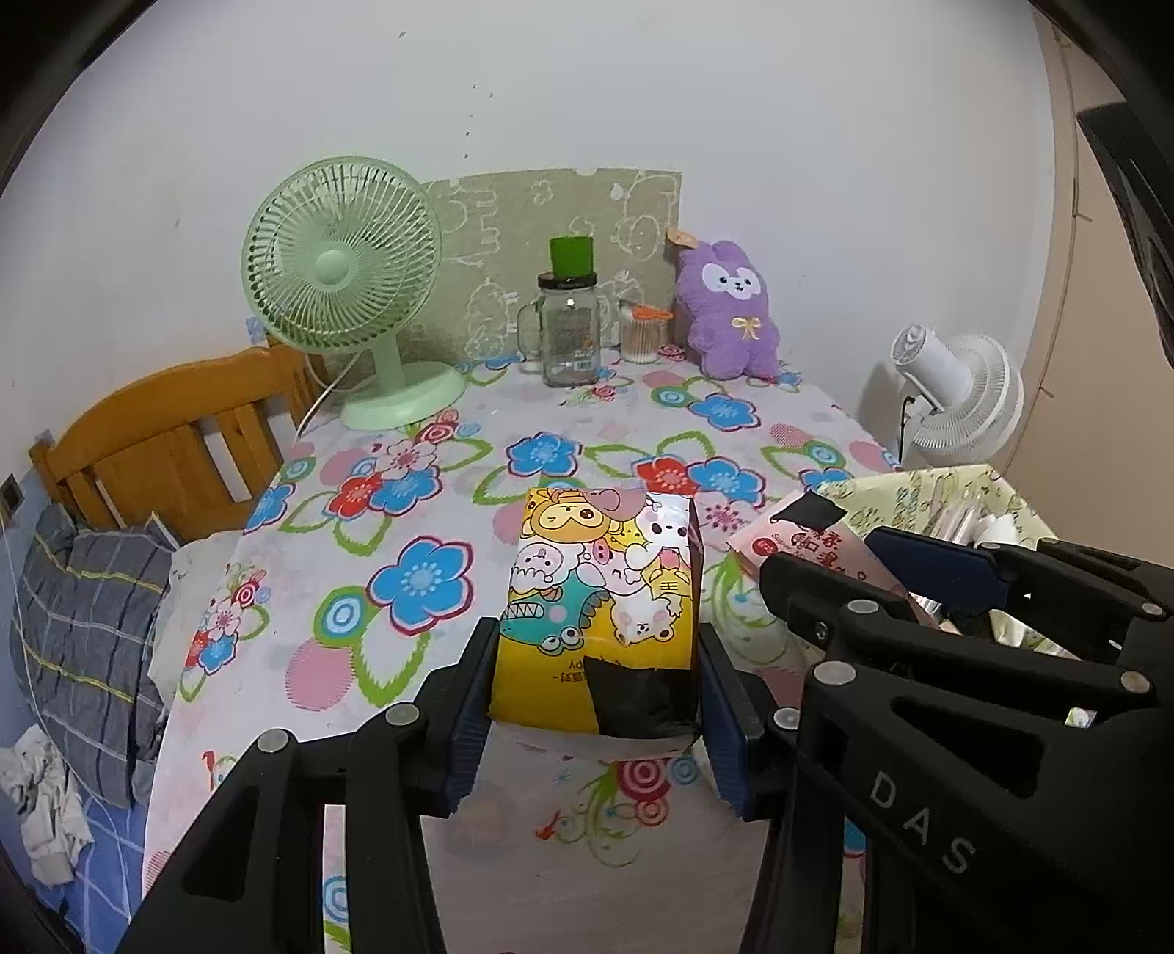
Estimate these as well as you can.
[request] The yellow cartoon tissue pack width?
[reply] around 46 mm
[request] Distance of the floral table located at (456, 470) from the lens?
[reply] around 421 mm
